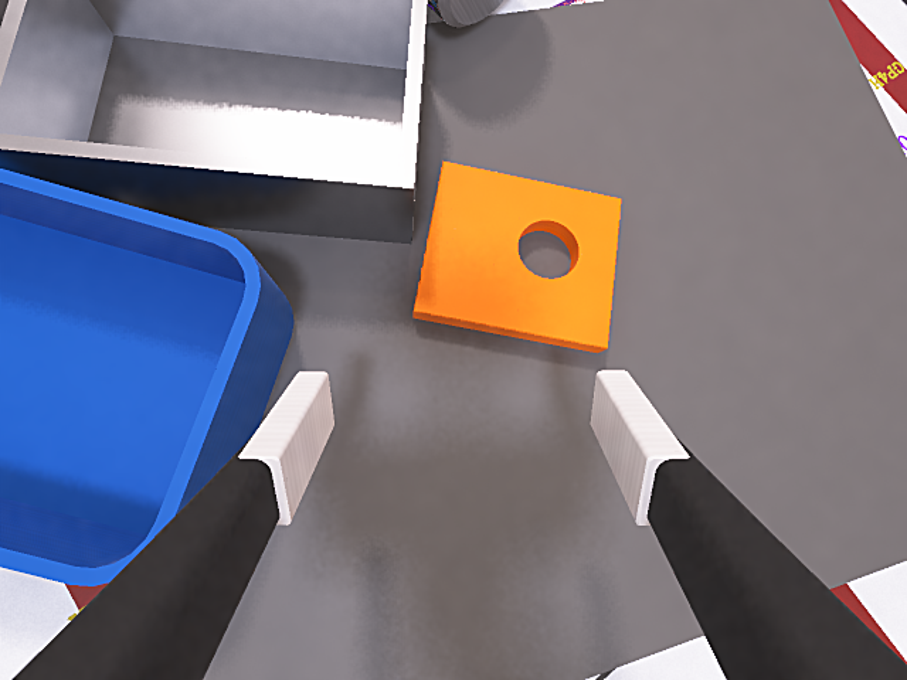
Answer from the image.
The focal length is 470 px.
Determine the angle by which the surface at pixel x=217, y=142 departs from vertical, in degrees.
90
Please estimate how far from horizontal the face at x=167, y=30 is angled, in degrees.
90
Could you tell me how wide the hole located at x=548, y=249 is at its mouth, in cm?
3.0
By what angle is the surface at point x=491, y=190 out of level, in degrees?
0
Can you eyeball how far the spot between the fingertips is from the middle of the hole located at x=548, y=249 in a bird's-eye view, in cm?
9.0
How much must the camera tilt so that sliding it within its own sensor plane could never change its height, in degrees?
14
